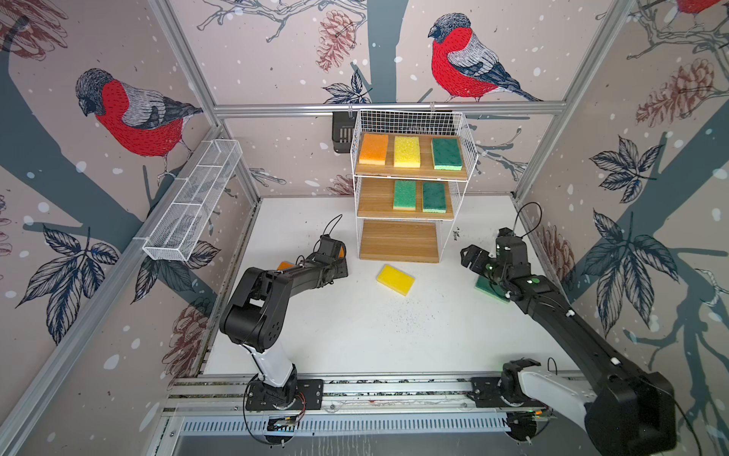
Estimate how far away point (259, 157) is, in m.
1.12
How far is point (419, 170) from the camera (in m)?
0.72
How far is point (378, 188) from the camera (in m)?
0.92
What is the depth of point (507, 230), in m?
0.76
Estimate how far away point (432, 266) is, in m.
1.00
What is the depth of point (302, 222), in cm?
114.2
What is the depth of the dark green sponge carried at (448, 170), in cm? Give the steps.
Actual size ≈ 7.1 cm
Opposite edges: (434, 169), (461, 170)
Apparent size = √((461 − 434)² + (170 − 169)²) = 27 px
Focal length ≈ 280 px
Distance from the camera = focal length × actual size / apparent size = 280 × 7.1 / 27 = 73.6 cm
